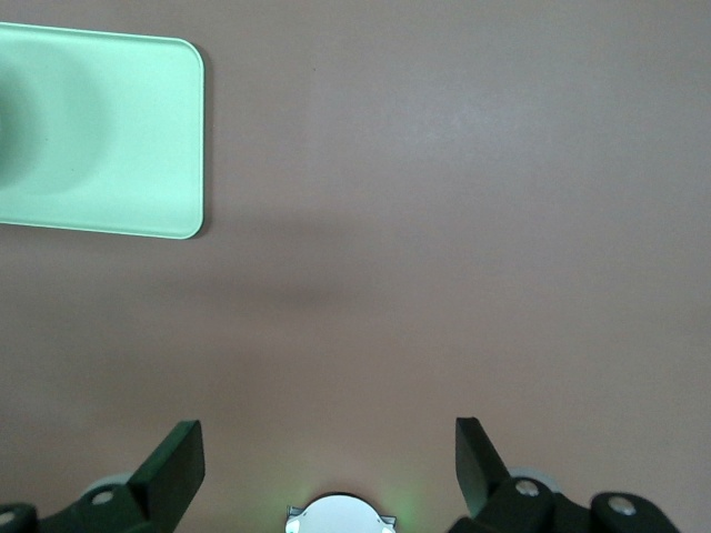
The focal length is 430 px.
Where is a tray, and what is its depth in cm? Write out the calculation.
Pixel: (102, 108)
Endpoints: (100, 231), (102, 33)
Size in the image = √((102 - 100)² + (231 - 33)²) = 198 px
Actual size ≈ 26.8 cm
Depth = focal length · actual size / size in the image = 430 · 26.8 / 198 = 58.2 cm
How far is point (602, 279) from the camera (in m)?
0.610
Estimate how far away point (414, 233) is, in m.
0.607
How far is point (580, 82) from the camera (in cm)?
55.2
